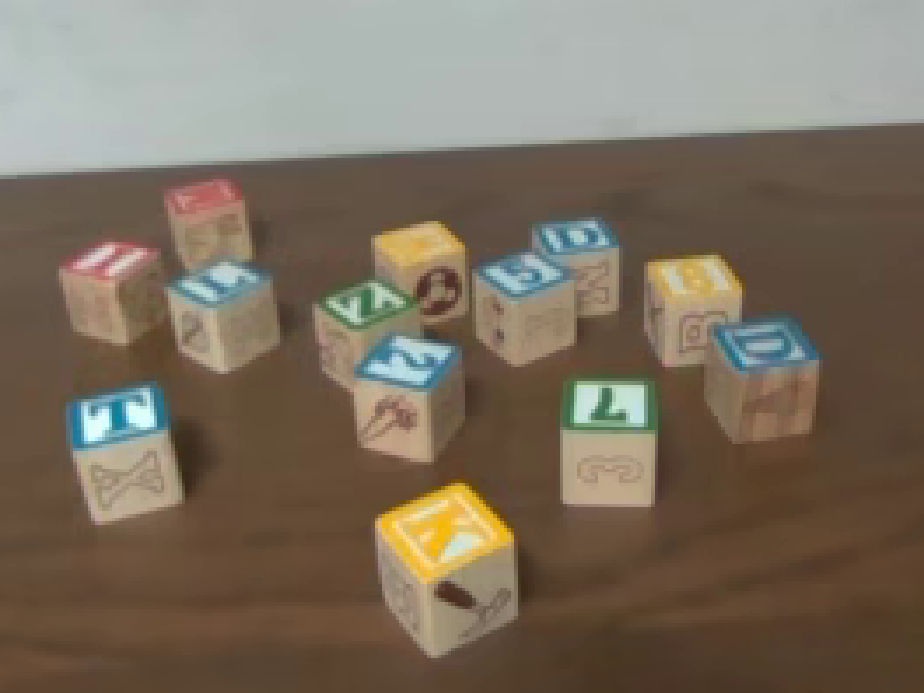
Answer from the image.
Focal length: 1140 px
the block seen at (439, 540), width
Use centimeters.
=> Looks like 3.9 centimeters.
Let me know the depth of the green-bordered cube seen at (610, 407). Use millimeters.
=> 359 millimeters.
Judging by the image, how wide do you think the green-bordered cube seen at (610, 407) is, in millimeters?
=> 29 millimeters or so.
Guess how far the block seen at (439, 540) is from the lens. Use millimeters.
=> Roughly 311 millimeters.
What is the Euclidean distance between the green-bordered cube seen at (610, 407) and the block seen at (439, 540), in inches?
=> I'd say 3.0 inches.
